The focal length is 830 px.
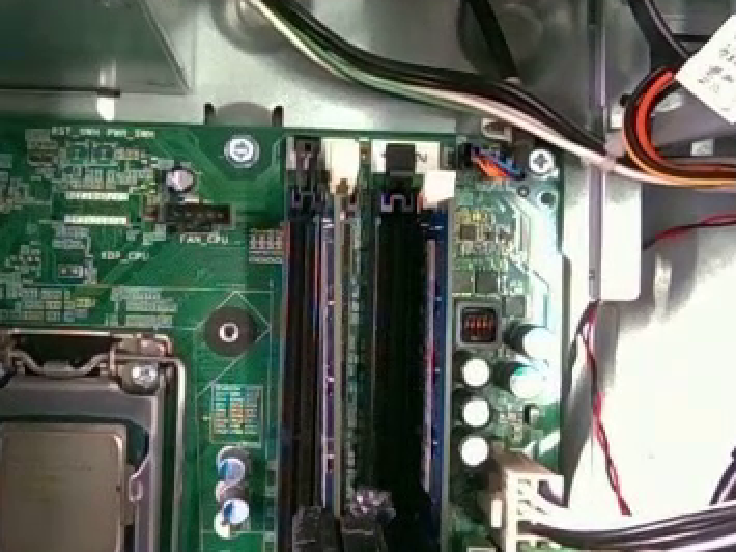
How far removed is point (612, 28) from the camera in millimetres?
211

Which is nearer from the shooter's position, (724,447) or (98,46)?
(98,46)

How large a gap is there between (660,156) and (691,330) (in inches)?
2.35

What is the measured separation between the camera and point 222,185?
0.638 ft

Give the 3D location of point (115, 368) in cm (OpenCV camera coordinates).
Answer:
(-5.9, 2.2, 19.0)

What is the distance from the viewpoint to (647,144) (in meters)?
0.184

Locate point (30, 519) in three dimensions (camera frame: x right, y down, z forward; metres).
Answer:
(-0.078, 0.056, 0.185)

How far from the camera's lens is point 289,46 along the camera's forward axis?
0.204m

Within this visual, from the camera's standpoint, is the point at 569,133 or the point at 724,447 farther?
the point at 724,447

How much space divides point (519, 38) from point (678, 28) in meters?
0.040

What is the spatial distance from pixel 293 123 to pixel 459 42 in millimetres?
47

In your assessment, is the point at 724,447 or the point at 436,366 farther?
the point at 724,447

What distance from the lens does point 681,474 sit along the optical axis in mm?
226

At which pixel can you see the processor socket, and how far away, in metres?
(61,490), 0.186 metres

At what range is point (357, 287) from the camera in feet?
0.638

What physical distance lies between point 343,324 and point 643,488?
0.093 meters

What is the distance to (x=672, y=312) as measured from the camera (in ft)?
0.739

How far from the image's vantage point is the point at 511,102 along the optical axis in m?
0.195
